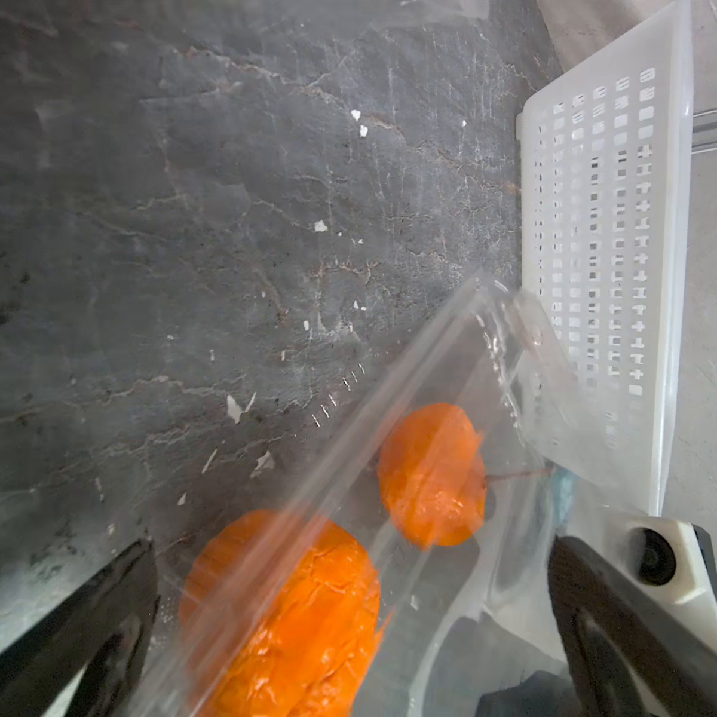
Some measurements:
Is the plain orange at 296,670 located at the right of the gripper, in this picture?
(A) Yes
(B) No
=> B
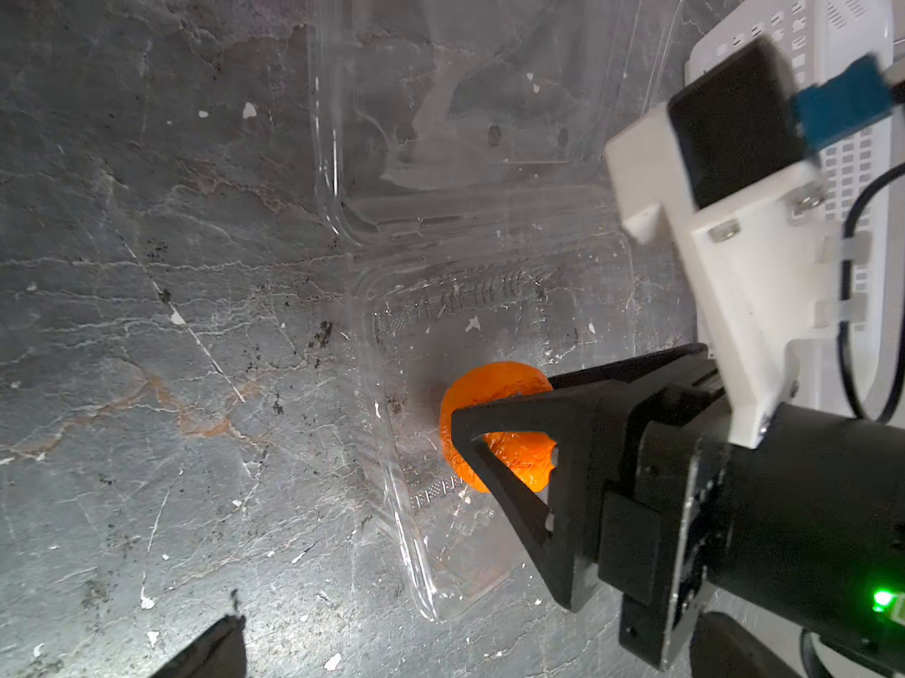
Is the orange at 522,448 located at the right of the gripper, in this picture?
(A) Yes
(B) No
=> A
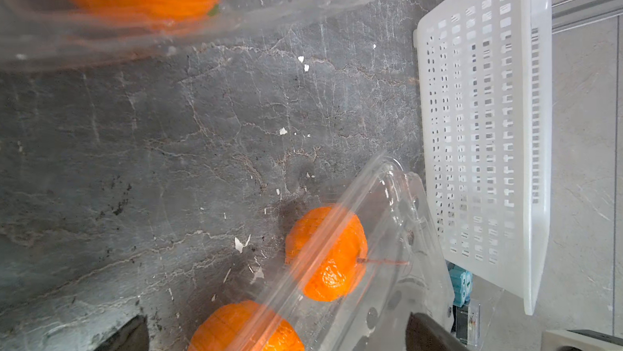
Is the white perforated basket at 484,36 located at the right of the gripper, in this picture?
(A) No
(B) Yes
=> B
